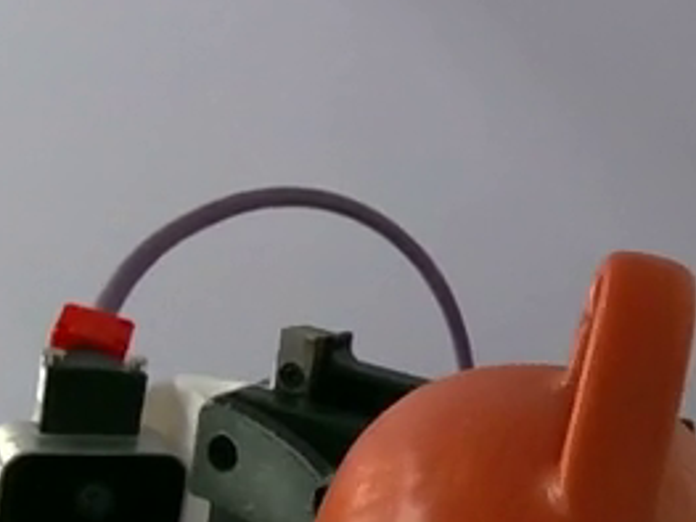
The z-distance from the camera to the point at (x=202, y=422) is 22.8 centimetres.
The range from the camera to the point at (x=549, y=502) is 11.5 centimetres.
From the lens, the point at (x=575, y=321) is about 76.7 centimetres away.
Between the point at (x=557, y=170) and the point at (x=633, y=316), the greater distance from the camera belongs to the point at (x=557, y=170).
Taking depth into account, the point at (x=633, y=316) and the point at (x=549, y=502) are 2.3 centimetres apart.
